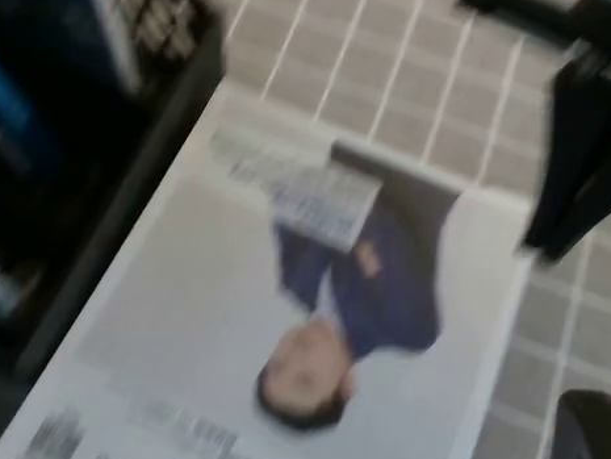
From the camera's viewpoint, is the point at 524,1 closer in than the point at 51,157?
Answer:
Yes.
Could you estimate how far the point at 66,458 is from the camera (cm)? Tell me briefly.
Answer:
Maybe 41.3 cm.
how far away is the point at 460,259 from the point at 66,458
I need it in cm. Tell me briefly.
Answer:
Approximately 25.1 cm.
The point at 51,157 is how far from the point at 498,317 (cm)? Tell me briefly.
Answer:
Straight line: 28.6 cm.
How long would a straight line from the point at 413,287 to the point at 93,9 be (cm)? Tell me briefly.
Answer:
Somewhere around 24.0 cm.
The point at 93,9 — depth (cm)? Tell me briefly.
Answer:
Maybe 43.9 cm.
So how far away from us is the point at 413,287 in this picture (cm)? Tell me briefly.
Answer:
Depth: 47.4 cm.
